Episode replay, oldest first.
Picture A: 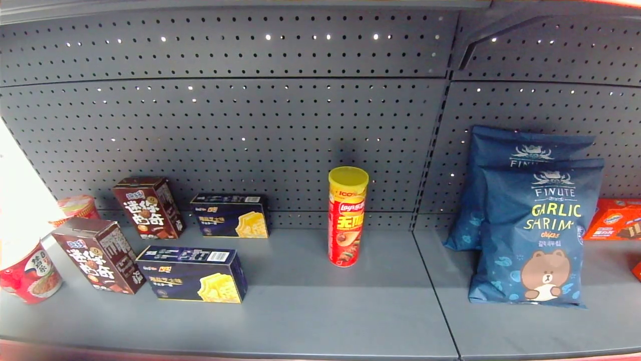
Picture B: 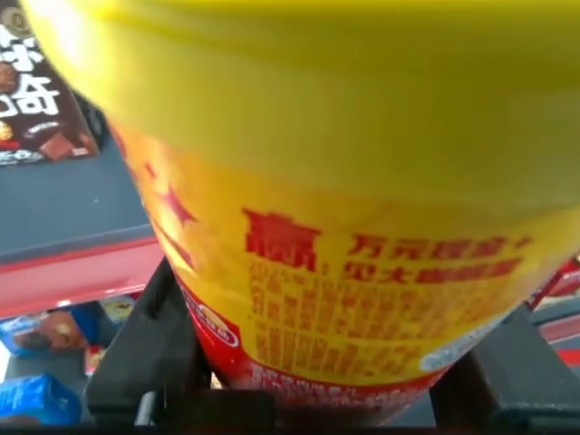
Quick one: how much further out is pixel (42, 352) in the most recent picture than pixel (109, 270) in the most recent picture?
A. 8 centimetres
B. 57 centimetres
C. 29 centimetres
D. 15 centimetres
C
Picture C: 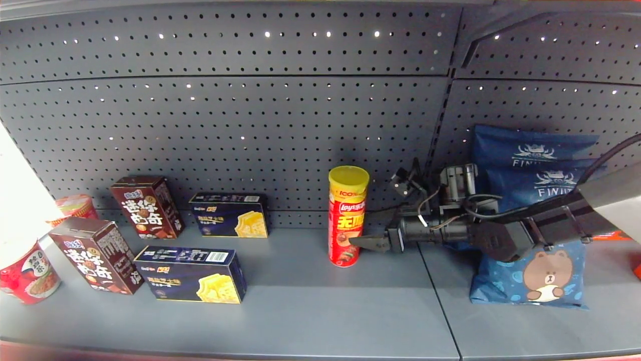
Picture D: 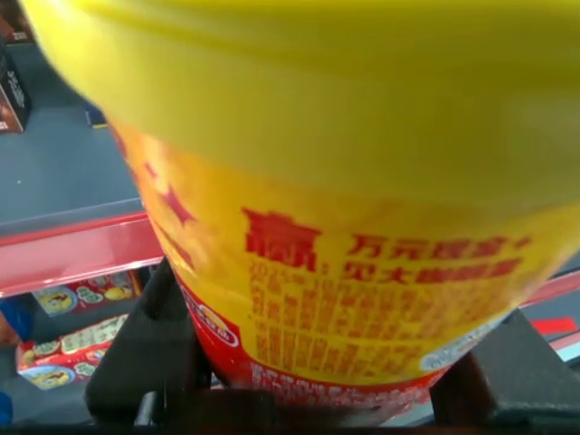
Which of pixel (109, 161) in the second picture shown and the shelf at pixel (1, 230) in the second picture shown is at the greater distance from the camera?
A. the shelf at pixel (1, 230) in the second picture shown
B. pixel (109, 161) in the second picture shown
B
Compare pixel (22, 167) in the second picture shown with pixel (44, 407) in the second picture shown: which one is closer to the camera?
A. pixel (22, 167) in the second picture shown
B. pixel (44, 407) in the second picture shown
A
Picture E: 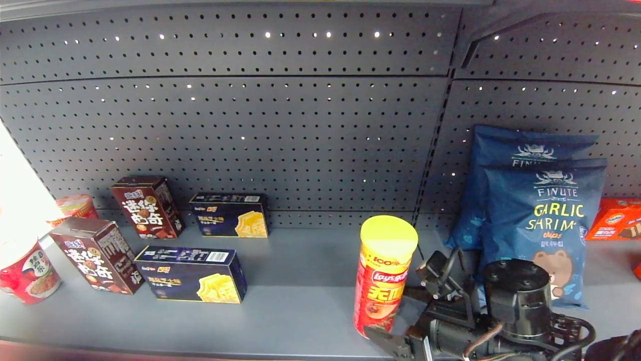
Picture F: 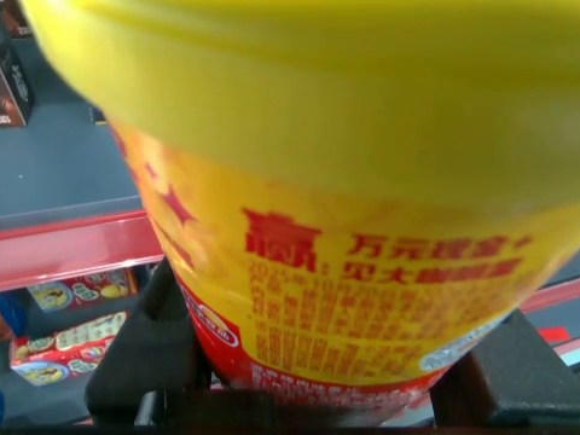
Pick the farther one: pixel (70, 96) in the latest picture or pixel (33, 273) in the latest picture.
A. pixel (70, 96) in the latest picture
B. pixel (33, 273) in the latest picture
A
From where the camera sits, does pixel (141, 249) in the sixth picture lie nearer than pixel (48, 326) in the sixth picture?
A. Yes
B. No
A
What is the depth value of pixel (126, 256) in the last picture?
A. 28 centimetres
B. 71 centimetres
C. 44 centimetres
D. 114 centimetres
A
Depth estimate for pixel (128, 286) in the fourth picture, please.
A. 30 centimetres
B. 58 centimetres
B
